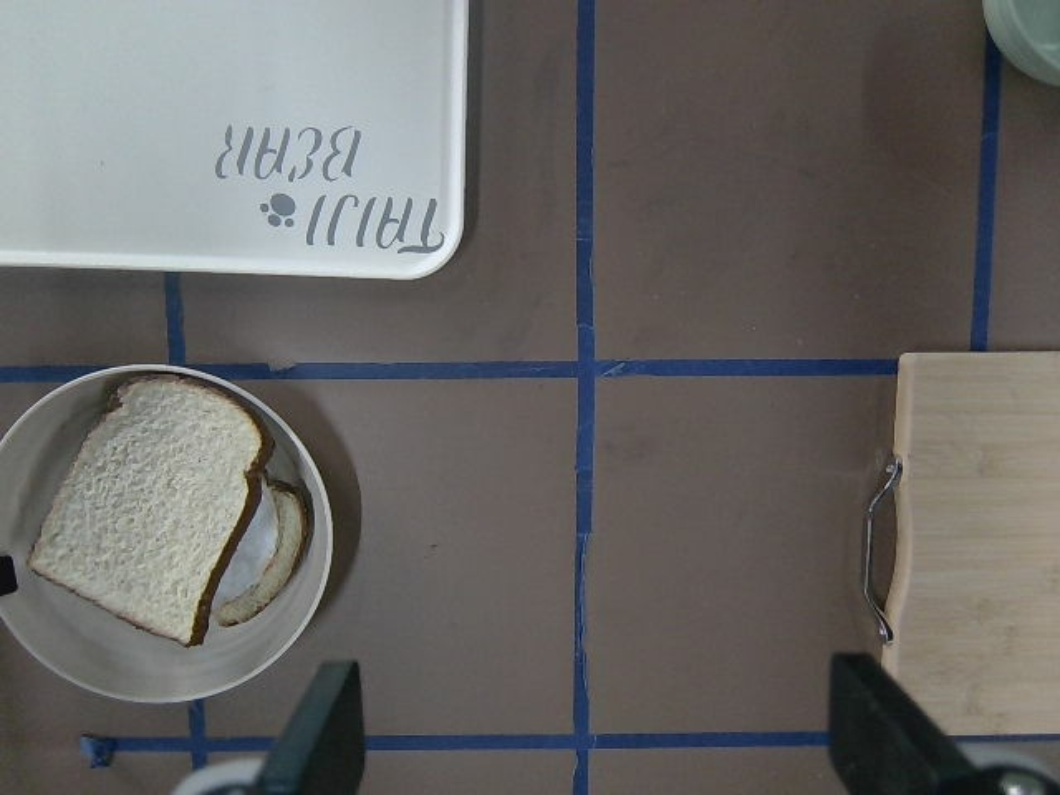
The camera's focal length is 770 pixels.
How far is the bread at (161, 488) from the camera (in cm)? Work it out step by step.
Actual size ≈ 14.2 cm
Edge pixels: (110, 610), (206, 382)
Size in the image = √((206 - 110)² + (610 - 382)²) = 247 px
Depth = focal length × actual size / size in the image = 770 × 14.2 / 247 = 44.3 cm
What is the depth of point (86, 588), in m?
0.44
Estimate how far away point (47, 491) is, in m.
0.46
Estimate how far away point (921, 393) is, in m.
0.45
